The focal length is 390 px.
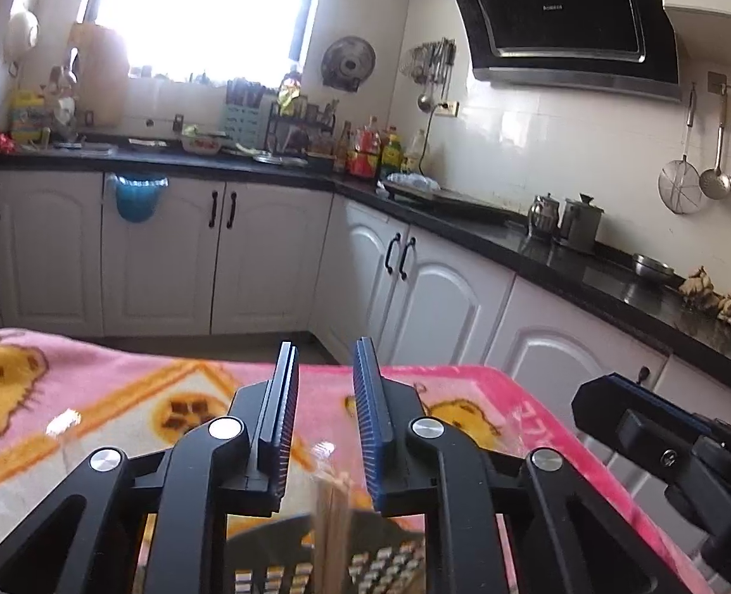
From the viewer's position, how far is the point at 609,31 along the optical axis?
82.4 cm

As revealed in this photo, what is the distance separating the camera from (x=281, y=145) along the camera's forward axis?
1.66 meters

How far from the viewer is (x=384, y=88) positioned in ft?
6.20

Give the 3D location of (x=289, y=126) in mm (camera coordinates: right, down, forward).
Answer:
(-338, -782, 1656)

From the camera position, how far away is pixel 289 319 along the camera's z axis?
61.50 inches

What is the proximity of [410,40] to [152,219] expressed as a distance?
65.14 inches

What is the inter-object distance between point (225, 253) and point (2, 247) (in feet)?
2.65

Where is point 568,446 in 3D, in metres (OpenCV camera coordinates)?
(0.287, 0.211, 0.466)

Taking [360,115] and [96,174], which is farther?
[360,115]

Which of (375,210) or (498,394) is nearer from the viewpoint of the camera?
(498,394)

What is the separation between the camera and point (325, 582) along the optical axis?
0.477 ft

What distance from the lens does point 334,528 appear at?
0.464ft

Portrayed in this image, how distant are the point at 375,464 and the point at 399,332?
1097mm

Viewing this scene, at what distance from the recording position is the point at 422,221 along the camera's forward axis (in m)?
1.04

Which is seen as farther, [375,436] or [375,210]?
[375,210]

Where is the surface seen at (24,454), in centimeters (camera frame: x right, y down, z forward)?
(-31.2, 16.2, 24.0)

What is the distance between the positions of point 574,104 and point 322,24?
1.27m

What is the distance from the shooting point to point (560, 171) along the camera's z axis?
4.032 ft

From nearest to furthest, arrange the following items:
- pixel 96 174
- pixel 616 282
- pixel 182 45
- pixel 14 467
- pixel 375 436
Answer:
1. pixel 375 436
2. pixel 14 467
3. pixel 616 282
4. pixel 96 174
5. pixel 182 45

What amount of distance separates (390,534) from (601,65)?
1370 mm

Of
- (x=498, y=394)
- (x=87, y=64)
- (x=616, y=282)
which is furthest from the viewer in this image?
(x=87, y=64)

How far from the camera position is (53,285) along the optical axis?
3.249 feet

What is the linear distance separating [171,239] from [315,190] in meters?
0.54
